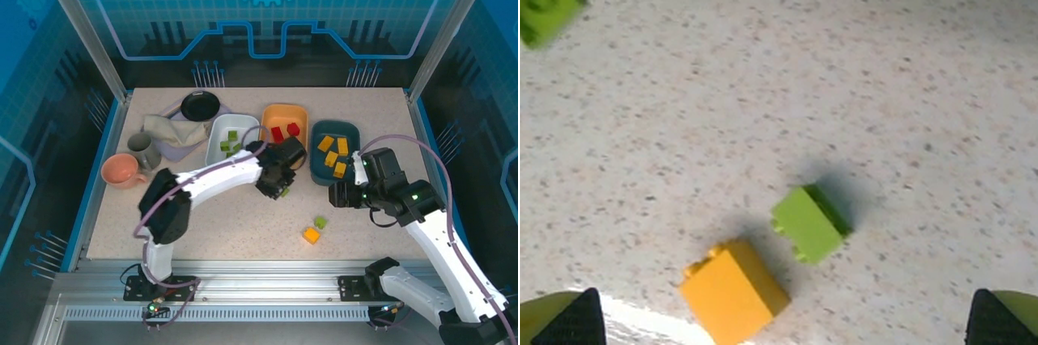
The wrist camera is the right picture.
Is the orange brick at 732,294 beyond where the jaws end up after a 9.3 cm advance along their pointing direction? yep
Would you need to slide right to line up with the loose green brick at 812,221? yep
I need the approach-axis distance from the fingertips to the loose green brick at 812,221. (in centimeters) 14.6
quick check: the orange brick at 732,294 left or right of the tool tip left
